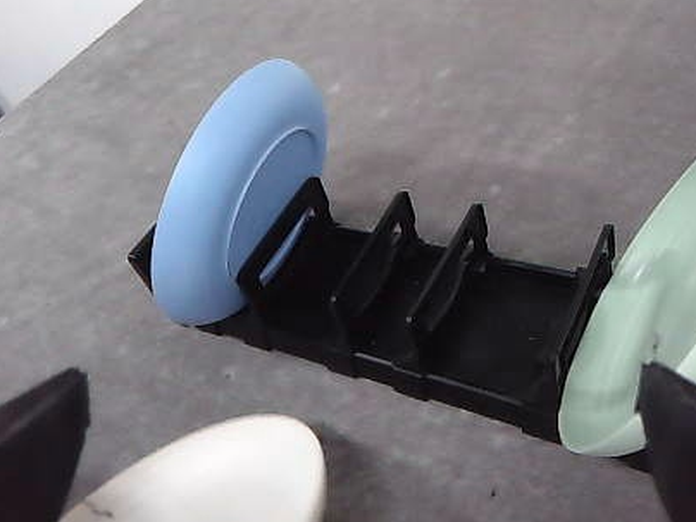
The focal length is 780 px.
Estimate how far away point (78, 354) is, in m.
0.629
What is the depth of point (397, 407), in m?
0.508
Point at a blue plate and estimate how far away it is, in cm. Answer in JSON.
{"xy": [255, 145], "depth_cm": 48.7}
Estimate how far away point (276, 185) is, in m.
0.540
